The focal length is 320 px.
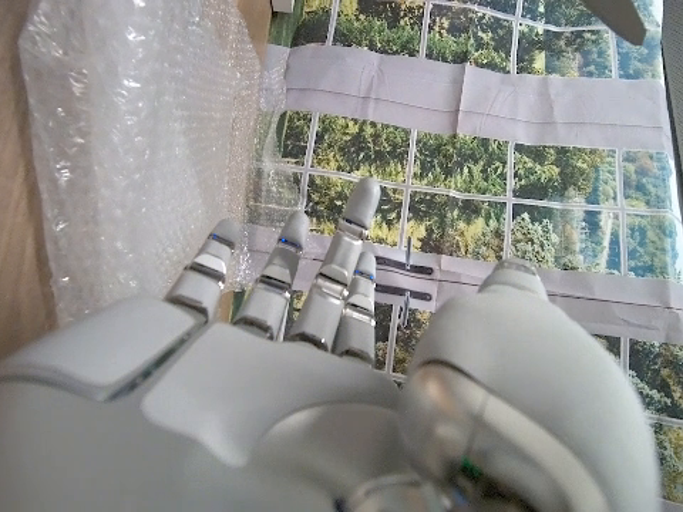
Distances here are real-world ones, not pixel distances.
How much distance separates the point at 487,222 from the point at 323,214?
31.1cm

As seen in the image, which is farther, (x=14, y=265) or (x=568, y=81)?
(x=568, y=81)

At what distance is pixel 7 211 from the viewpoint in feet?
0.599

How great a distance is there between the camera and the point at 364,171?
61.7 centimetres

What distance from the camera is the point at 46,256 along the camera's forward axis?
0.207 meters

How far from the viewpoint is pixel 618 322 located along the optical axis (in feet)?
1.713

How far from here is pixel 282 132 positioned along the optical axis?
0.635 metres

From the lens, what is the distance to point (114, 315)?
2.75 inches

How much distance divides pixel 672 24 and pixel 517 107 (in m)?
1.274

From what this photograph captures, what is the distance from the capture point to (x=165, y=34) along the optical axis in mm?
258

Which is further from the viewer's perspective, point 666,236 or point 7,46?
point 666,236

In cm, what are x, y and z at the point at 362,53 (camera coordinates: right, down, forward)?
(4.5, -39.3, 67.6)

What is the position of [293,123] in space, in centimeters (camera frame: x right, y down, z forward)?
(-9.3, -24.3, 64.0)

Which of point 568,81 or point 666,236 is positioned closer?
point 666,236

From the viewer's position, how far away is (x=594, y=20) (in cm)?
67.1

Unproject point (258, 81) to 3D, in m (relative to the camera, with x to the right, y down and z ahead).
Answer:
(-0.157, -0.308, 0.623)

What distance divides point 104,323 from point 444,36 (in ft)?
2.630

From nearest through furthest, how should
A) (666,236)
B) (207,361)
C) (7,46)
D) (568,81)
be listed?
(207,361) < (7,46) < (666,236) < (568,81)

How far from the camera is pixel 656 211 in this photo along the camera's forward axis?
55.0 cm

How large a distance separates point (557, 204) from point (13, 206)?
714mm

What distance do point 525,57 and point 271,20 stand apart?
21.72 inches

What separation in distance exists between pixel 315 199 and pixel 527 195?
40.5 centimetres

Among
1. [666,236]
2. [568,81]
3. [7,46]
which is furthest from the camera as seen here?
[568,81]
